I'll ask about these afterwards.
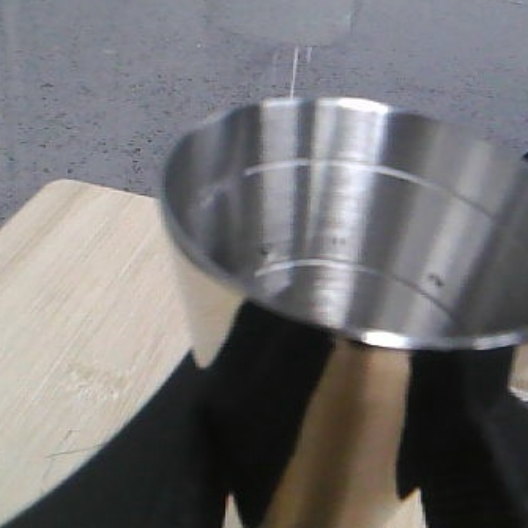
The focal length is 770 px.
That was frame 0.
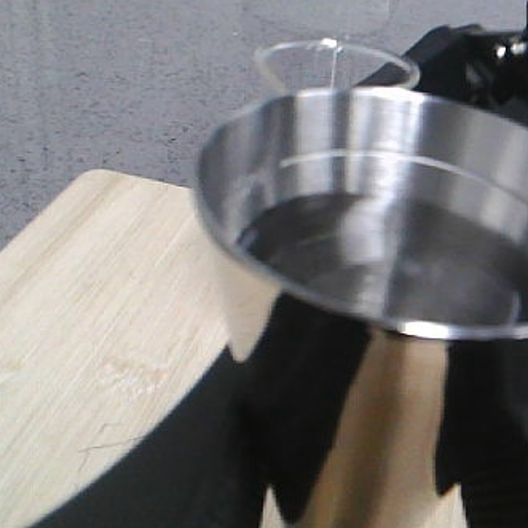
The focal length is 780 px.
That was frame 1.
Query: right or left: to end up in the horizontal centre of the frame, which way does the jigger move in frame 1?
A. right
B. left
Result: B
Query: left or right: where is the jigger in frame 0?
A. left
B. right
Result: B
